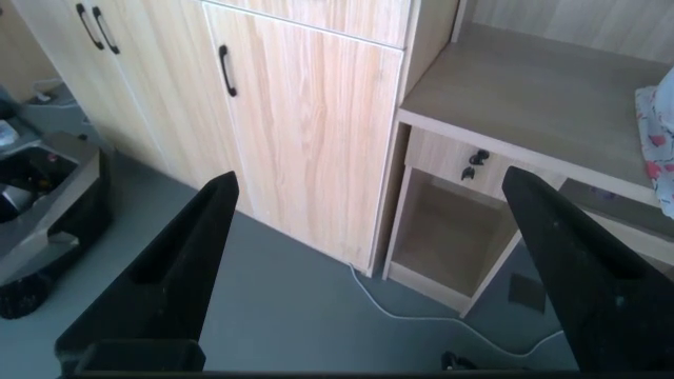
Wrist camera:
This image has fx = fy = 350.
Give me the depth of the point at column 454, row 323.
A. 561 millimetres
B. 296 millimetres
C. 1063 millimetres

C

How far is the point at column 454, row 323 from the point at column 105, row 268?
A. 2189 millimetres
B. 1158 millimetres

B

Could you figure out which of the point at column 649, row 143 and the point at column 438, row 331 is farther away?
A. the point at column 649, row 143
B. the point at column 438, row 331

B

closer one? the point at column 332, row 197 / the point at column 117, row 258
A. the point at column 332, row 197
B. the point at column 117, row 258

A

